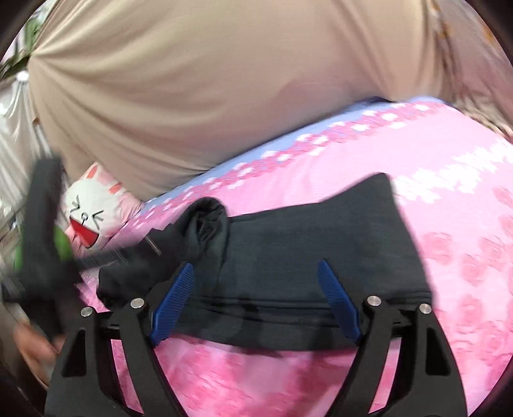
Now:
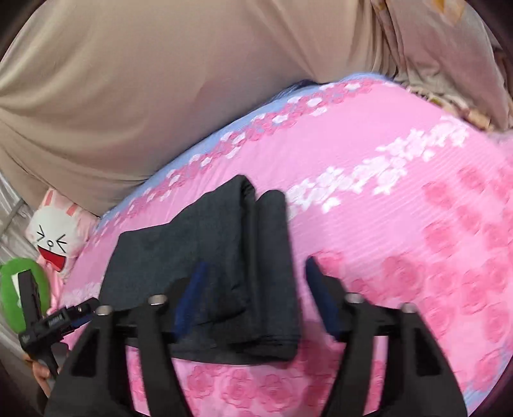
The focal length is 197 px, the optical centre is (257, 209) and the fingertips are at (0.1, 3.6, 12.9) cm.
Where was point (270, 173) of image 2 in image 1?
[356, 173]
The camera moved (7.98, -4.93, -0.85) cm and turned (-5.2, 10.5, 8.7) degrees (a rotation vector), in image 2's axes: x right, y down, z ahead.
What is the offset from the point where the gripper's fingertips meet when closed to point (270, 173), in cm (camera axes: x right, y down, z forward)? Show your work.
Same point in image 1: (356, 173)
Lens distortion: too large to triangulate
Depth by eye ≈ 28.0 cm
Right of the camera = (x − centre x) × depth / focal length = (270 − 257) × 28.0 / 197 = 1.8 cm
Down from the camera = (y − centre y) × depth / focal length = (173 − 209) × 28.0 / 197 = -5.1 cm
Offset = (right, down, depth) − fingertips = (1.8, -5.1, 28.0) − (0.1, 3.6, 12.9) = (1.7, -8.7, 15.1) cm
Would closing now pinch that exact spot? no
